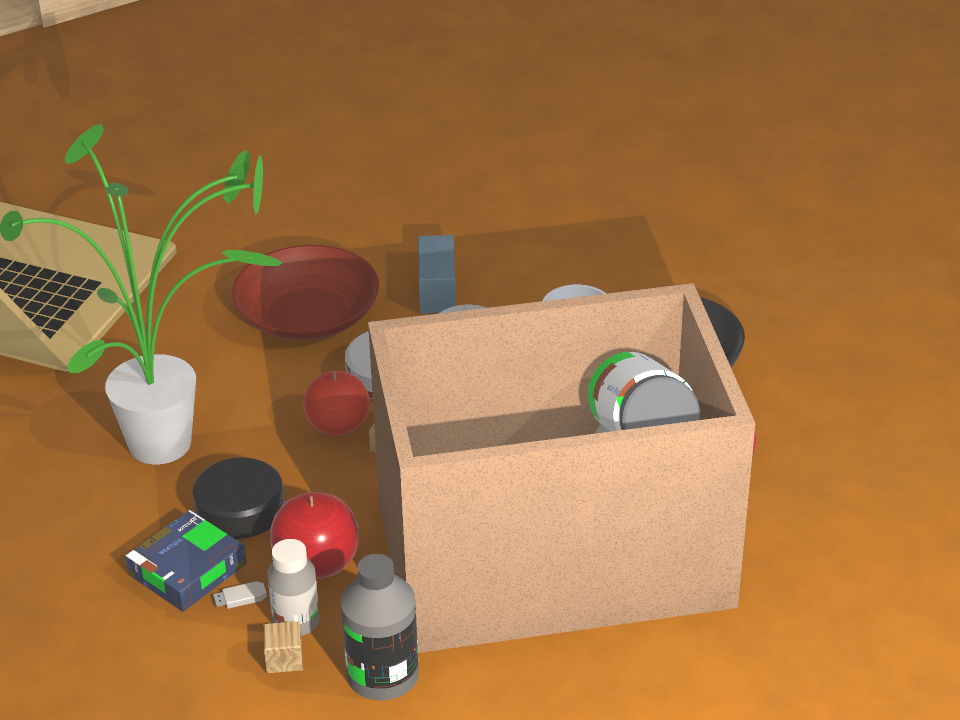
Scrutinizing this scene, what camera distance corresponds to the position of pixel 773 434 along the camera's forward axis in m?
1.981

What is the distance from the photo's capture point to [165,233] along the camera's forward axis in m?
1.833

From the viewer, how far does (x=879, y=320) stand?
83.61 inches

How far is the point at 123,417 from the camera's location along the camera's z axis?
1918 mm

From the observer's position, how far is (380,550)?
1.861 m

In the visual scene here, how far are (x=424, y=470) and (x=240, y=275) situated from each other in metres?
0.587

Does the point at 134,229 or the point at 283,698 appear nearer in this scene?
the point at 283,698

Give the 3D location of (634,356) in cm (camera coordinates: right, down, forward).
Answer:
(13.9, -0.3, 177.9)

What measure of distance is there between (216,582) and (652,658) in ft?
1.329

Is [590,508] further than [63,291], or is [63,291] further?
[63,291]

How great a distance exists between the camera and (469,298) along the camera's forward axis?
2165 millimetres

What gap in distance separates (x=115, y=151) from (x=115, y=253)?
232mm

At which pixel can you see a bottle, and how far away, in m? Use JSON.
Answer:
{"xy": [379, 631], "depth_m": 1.663}

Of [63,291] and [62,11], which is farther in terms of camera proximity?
[62,11]

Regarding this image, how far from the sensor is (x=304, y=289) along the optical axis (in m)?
2.175

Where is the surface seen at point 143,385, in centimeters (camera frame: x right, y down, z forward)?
(-32.7, 2.5, 193.1)

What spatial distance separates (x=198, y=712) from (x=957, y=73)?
4.432ft

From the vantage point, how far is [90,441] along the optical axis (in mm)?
1988
